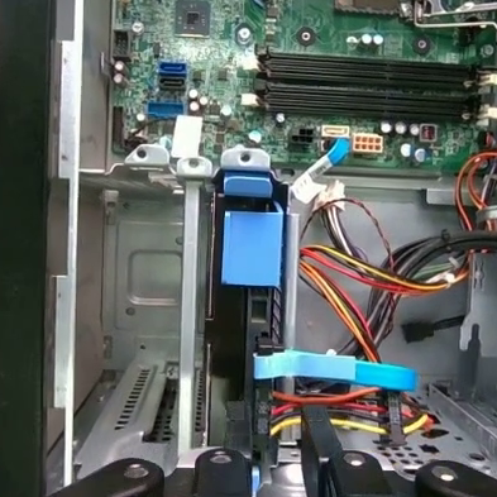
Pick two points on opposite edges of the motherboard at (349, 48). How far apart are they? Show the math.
True size ≈ 24.1 cm
Edges: (113, 48), (496, 48)
Size in the image = 496 - 113 = 383 px
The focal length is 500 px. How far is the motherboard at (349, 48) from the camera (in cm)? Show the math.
Distance from the camera = focal length · true size / size in the image = 500 · 24.1 / 383 = 31.5 cm
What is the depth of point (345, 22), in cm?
31.4
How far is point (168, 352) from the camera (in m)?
0.328
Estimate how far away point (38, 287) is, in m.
0.158
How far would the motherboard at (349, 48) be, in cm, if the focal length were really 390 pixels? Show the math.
Distance from the camera = focal length · true size / size in the image = 390 · 24.1 / 383 = 24.5 cm
